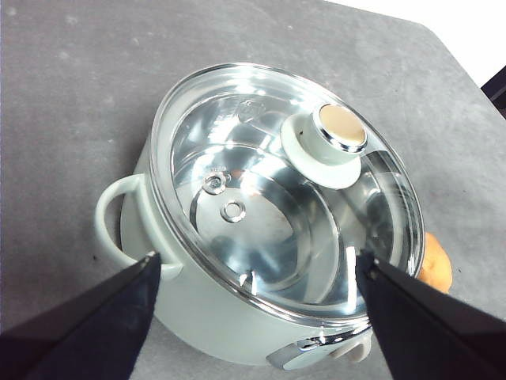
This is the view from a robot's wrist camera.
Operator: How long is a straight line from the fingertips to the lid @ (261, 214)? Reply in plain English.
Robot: That's about 272 mm.
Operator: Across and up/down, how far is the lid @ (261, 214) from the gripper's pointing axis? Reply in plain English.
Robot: It's 2 mm to the right and 96 mm down in the gripper's frame.
